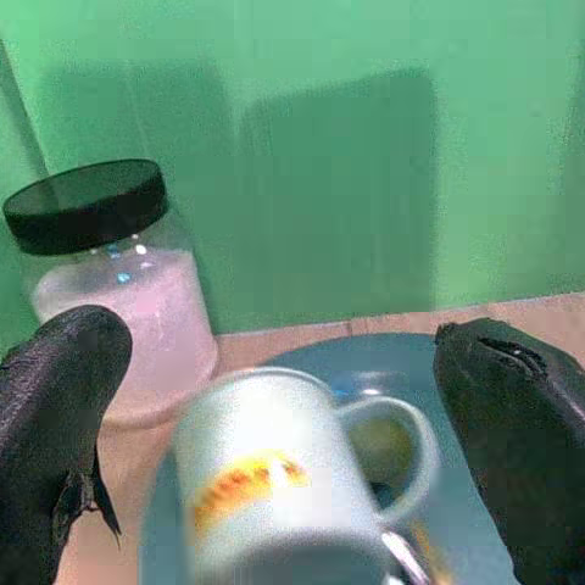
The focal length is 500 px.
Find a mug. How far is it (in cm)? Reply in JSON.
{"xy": [276, 463], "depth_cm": 17.8}
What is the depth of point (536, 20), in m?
0.270
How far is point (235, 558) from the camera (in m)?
0.157
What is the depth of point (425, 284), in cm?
35.4
